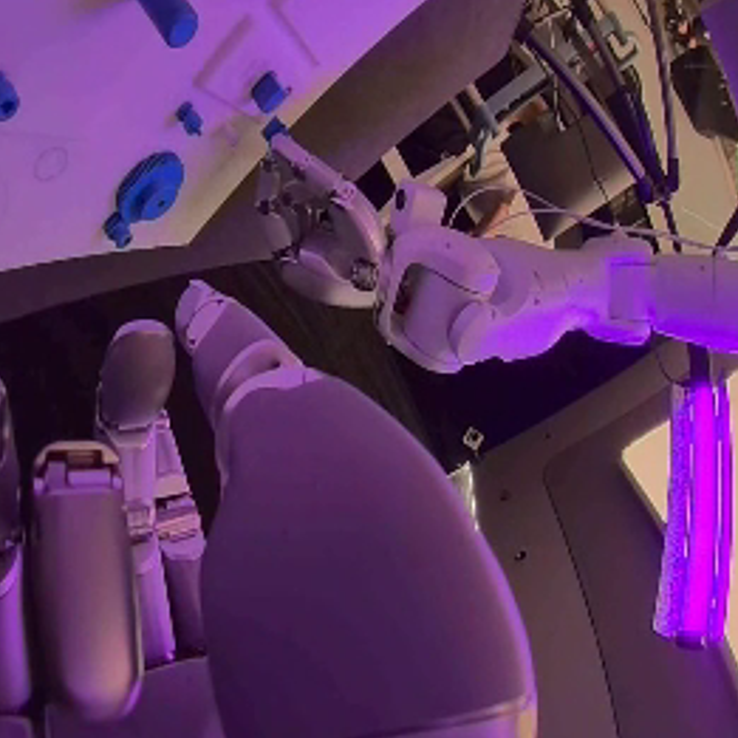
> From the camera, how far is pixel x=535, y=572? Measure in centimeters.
229.7
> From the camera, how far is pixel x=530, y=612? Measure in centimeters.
210.8
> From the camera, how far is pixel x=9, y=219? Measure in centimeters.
16.2
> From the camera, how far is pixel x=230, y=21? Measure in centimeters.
19.5
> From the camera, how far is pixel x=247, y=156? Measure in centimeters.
36.8
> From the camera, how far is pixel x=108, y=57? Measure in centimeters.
14.6
